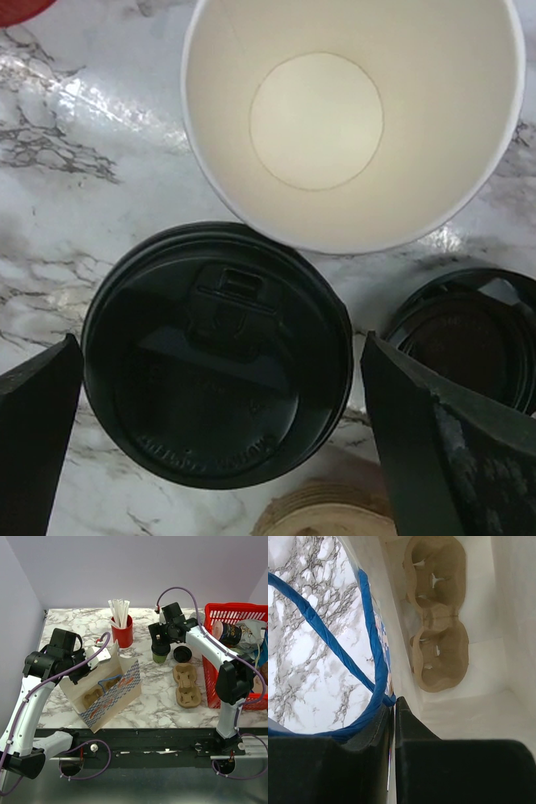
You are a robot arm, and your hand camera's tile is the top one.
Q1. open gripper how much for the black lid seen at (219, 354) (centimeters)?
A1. Something like 8.1 cm.

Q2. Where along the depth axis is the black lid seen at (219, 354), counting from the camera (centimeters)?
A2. Approximately 15.0 cm.

